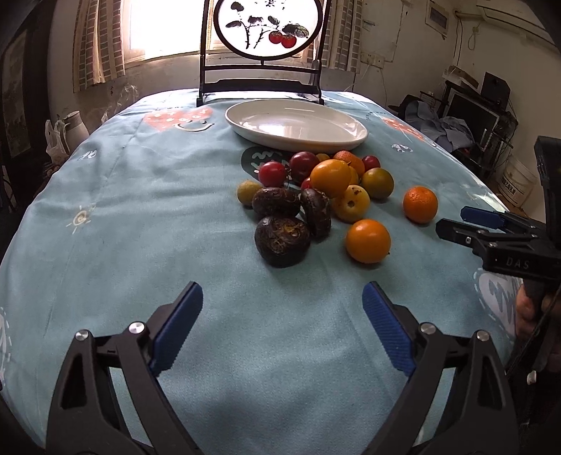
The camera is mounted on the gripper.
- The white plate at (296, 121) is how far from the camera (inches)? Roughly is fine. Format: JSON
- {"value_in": 16}
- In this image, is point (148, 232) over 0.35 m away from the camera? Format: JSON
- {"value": false}
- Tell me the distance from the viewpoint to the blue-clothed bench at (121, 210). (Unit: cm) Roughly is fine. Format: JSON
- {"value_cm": 19}
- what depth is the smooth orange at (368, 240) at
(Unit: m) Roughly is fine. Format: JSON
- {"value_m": 0.16}
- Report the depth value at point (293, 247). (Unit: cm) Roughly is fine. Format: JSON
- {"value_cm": 16}
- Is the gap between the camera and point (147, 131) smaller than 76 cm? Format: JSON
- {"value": true}
